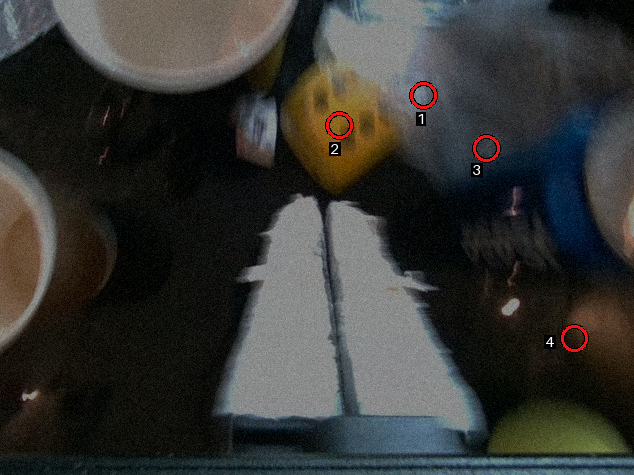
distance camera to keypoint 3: 243 mm
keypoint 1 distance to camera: 238 mm
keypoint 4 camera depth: 267 mm
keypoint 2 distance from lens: 219 mm
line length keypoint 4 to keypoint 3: 129 mm
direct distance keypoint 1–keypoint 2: 55 mm
